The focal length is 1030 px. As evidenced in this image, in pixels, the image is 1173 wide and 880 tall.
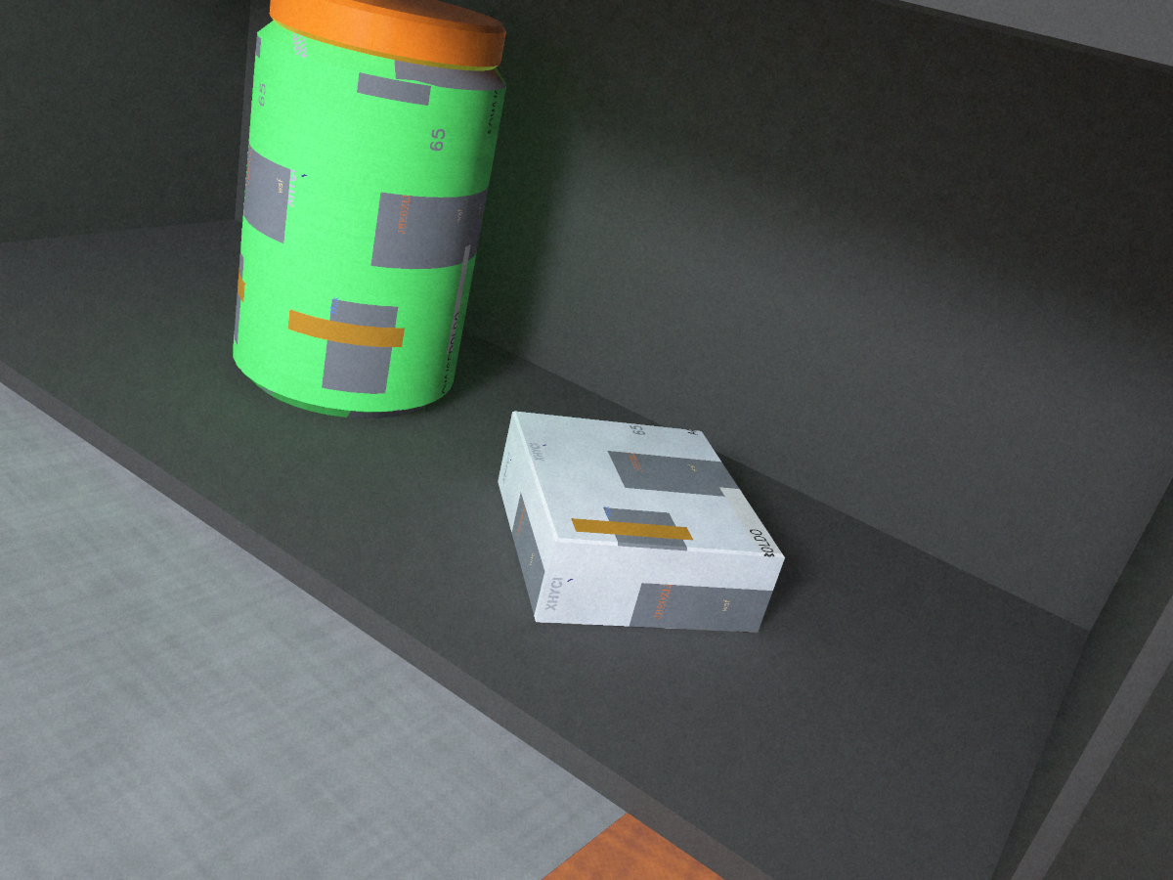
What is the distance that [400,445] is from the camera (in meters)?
0.379

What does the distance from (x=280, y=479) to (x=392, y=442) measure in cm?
5.1

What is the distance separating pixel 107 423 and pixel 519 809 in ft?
0.656

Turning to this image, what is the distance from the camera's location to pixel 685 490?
332mm

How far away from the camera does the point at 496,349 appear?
0.483m

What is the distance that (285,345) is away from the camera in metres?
0.372

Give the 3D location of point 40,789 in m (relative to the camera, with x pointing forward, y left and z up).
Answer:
(0.223, 0.119, -0.076)

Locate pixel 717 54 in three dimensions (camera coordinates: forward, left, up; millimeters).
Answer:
(391, -50, 147)

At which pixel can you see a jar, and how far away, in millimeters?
(365,199), 346 millimeters

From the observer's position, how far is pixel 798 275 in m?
0.396

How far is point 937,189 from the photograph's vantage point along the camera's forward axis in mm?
359

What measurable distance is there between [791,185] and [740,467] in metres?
0.115

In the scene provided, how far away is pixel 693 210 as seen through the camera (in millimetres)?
413

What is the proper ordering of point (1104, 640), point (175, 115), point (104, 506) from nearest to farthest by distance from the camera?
point (1104, 640)
point (104, 506)
point (175, 115)

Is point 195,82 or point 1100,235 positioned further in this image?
point 195,82

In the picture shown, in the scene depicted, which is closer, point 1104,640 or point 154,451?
point 1104,640

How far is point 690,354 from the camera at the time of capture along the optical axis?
1.413ft

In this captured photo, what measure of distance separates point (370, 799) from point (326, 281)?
187mm
